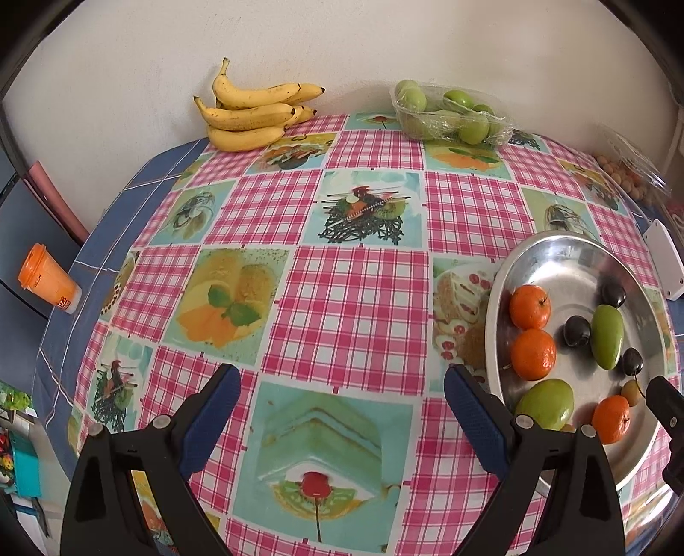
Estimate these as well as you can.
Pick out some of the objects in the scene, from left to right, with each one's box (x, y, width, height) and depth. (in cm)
- yellow banana: [194, 96, 102, 35]; 32.4 cm
- yellow banana: [207, 126, 77, 26]; 36.7 cm
- yellow banana: [212, 58, 89, 51]; 32.0 cm
- yellow banana: [284, 83, 41, 23]; 34.8 cm
- yellow banana: [284, 106, 33, 23]; 37.8 cm
- clear plastic fruit container: [389, 83, 125, 62]; 26.8 cm
- green apple: [395, 79, 23, 18]; 29.4 cm
- green apple: [398, 87, 29, 25]; 27.5 cm
- green apple: [444, 89, 30, 25]; 27.6 cm
- green apple: [459, 112, 30, 33]; 27.4 cm

